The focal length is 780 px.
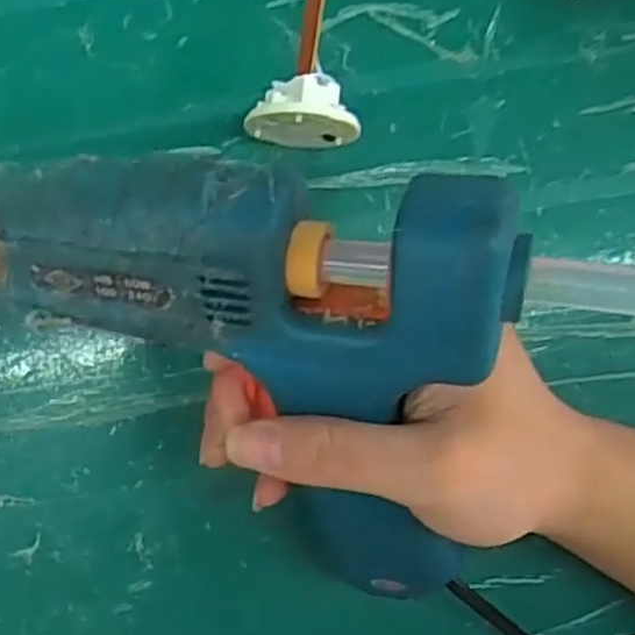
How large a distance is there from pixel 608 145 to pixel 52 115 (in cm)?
21.1

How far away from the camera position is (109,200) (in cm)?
19.9

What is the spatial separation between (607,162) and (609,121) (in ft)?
0.049

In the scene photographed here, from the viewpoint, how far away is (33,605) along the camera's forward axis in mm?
275

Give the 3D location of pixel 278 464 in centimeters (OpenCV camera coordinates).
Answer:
(-1.2, 4.2, 21.8)

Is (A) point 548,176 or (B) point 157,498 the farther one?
(A) point 548,176

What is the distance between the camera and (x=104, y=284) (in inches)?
8.18

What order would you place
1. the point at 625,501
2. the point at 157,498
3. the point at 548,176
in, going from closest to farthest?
1. the point at 625,501
2. the point at 157,498
3. the point at 548,176

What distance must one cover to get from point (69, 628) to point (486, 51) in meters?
0.270

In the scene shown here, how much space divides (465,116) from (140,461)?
0.180 metres

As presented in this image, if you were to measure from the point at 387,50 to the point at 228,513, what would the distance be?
0.602 feet

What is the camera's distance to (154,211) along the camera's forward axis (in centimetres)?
19.6

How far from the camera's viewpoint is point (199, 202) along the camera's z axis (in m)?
0.194

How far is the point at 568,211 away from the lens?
12.80 inches

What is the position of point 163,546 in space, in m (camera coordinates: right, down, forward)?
(-0.060, 0.088, 0.287)

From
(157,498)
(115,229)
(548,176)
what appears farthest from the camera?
(548,176)

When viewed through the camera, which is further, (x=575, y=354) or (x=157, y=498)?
(x=575, y=354)

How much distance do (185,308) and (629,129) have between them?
0.688ft

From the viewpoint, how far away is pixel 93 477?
0.282 meters

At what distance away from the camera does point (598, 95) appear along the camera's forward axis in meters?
0.329

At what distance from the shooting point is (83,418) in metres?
0.282

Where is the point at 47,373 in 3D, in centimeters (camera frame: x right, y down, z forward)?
(-10.2, 2.1, 28.0)

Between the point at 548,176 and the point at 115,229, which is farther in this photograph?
the point at 548,176
